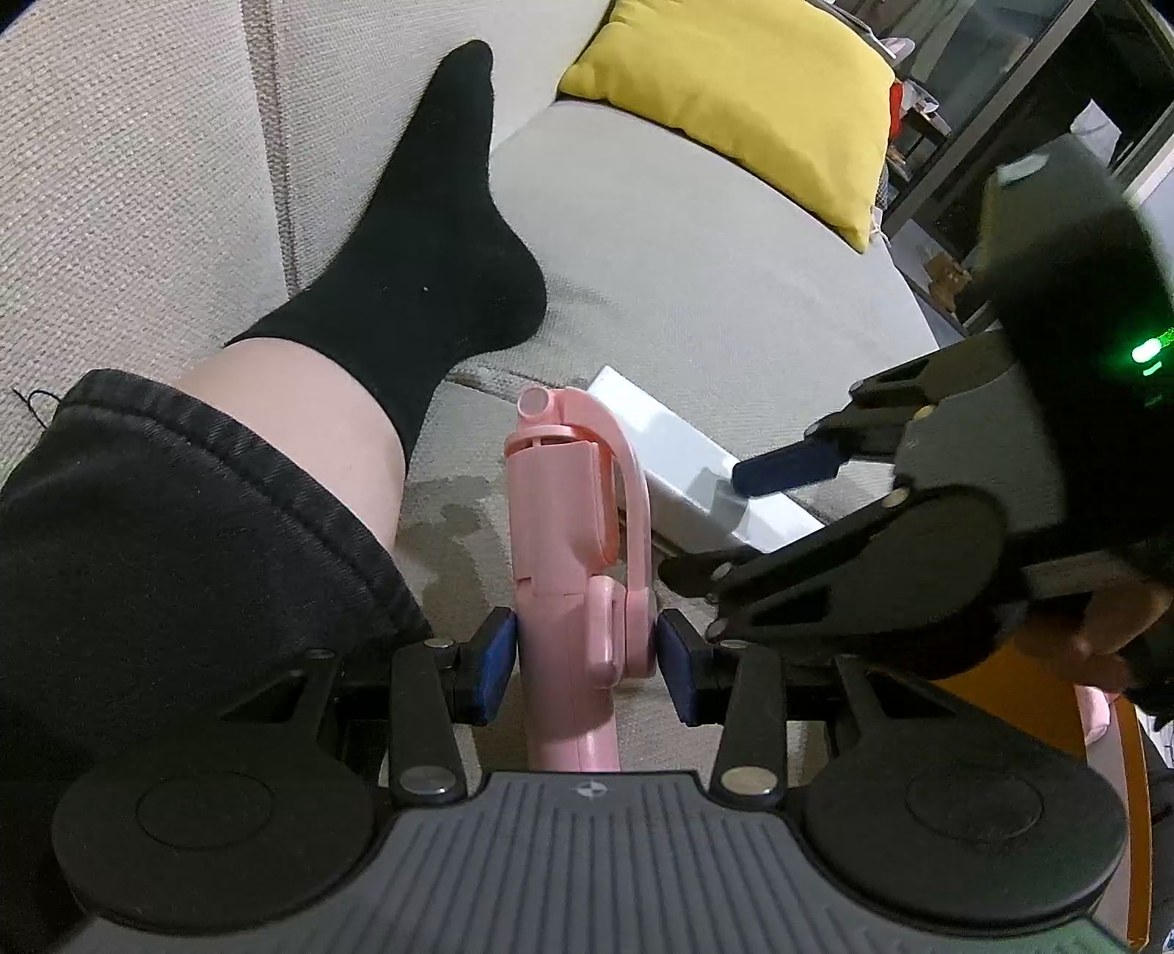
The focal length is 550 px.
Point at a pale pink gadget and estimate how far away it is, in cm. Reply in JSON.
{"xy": [569, 529], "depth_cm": 14.1}
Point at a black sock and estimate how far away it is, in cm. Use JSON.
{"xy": [434, 243], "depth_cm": 23.3}
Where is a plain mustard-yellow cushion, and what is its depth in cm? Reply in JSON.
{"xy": [764, 103], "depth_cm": 54.0}
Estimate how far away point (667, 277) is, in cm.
36.1
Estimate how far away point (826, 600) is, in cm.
13.4
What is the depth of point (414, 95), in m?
0.242
